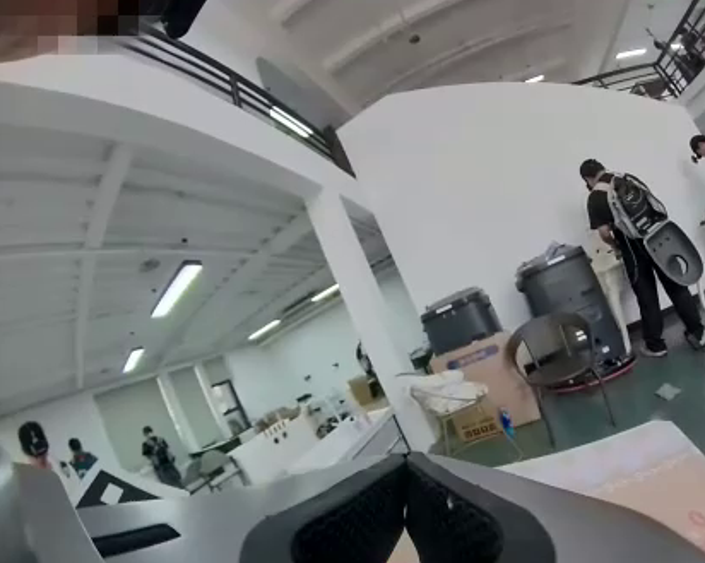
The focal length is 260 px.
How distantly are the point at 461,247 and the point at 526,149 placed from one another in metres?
1.183

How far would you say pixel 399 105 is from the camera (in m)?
2.739

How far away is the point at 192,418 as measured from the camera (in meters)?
4.656

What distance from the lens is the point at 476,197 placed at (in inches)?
91.40

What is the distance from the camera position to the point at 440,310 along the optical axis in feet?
5.864

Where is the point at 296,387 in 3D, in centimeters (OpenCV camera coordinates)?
(-133.6, 238.1, 562.8)

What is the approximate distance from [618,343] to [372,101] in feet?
20.438

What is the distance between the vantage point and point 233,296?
3.854m

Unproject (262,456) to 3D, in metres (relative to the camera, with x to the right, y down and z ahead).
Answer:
(-1.332, 2.318, 3.038)

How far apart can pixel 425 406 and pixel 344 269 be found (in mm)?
1189

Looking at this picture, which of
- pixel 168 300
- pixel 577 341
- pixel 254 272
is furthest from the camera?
pixel 254 272

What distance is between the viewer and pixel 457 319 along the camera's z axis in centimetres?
171.8

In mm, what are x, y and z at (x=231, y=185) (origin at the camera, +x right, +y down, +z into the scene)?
(-959, -769, 2019)

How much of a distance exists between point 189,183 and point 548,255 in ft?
8.397

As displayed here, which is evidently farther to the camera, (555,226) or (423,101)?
(423,101)

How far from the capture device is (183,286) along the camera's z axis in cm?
238.5

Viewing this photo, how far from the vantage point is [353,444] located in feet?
3.999

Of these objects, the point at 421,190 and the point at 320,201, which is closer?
the point at 320,201

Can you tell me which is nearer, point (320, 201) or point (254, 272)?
point (320, 201)

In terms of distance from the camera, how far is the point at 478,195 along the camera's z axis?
7.590 ft

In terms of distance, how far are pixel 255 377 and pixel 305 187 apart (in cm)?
515.6

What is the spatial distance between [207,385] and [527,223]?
20.274 ft

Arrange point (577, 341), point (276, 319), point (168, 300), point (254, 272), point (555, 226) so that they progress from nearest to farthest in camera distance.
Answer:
point (577, 341)
point (555, 226)
point (168, 300)
point (254, 272)
point (276, 319)
